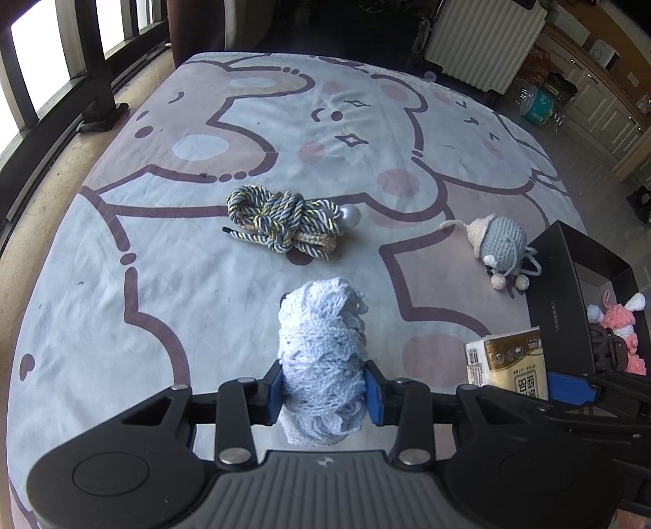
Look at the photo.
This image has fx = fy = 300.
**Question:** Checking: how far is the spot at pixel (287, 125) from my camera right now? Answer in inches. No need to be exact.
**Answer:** 12 in

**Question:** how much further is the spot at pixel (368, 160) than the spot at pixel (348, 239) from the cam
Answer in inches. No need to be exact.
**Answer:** 2 in

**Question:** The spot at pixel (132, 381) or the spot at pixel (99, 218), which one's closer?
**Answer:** the spot at pixel (132, 381)

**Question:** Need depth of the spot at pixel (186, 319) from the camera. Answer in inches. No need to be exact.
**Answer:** 8 in

